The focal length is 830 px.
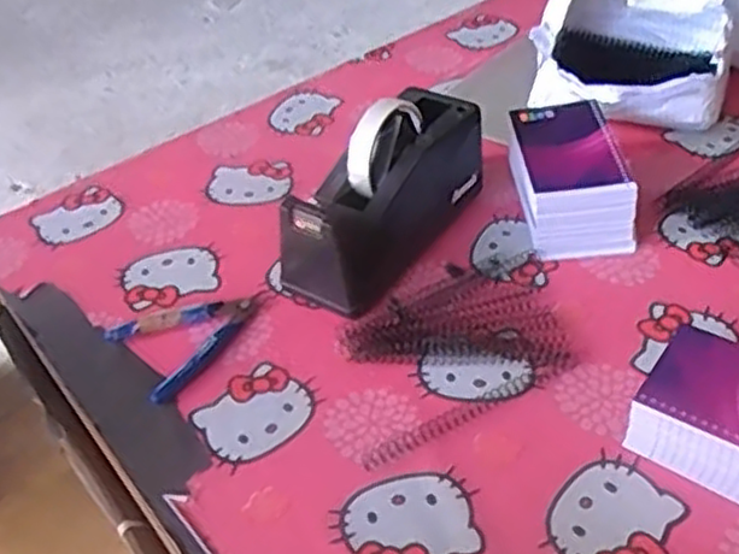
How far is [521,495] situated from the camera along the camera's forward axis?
52.4cm

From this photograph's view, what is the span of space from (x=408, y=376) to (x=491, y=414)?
0.07 meters

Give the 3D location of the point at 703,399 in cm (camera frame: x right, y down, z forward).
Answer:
(20.5, 7.5, 50.0)

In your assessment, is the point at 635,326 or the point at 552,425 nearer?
the point at 552,425

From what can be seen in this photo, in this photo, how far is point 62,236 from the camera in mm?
789

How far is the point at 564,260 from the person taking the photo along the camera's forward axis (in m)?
0.69

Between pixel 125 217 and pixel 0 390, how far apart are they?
1.23m

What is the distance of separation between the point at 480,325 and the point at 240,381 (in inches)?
7.36

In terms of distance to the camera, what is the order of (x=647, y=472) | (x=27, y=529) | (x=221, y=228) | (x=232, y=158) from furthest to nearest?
(x=27, y=529)
(x=232, y=158)
(x=221, y=228)
(x=647, y=472)

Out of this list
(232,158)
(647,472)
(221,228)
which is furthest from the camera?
(232,158)

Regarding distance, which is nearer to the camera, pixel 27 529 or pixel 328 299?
pixel 328 299

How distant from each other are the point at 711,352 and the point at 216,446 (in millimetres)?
338

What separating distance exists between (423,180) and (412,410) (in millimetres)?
199

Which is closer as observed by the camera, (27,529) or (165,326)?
(165,326)

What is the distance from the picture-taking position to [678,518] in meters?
0.50

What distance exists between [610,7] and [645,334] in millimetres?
421

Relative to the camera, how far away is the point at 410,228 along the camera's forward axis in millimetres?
691

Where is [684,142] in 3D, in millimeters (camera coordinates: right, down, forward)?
(311, -133, 807)

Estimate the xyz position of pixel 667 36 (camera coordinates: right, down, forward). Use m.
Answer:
(0.316, -0.255, 0.869)

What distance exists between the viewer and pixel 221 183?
2.710 feet

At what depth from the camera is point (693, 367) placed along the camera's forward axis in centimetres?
51.9

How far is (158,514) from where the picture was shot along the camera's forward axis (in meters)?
0.55

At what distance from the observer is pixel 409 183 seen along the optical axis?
0.67 m
